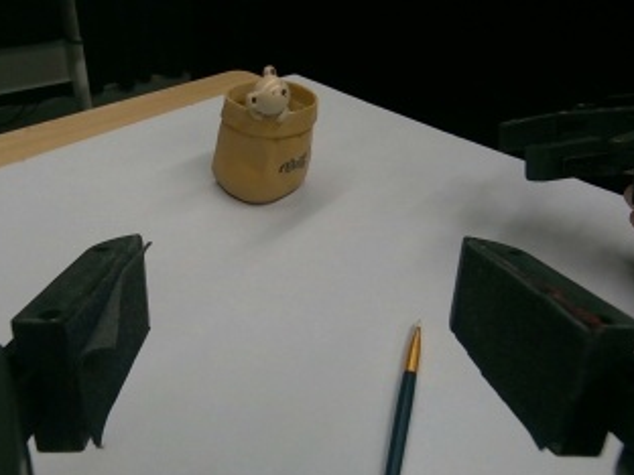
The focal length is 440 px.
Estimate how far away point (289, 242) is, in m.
0.337
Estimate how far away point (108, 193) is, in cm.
36.4
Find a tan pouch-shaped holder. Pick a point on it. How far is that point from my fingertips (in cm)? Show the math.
Where the fingertips would meet: at (295, 273), depth: about 11.4 cm
Tan pouch-shaped holder: at (265, 147), depth: about 33.6 cm
Ahead = object depth - fingertip depth = 33.6 - 11.4 = 22.2 cm
Right of the fingertips: about -0.4 cm
Down from the fingertips: about -8.1 cm
Total distance = sqrt(ahead^2 + right^2 + down^2) = sqrt(22.2^2 + (-0.4)^2 + (-8.1)^2) = 23.6 cm
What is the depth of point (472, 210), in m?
0.398
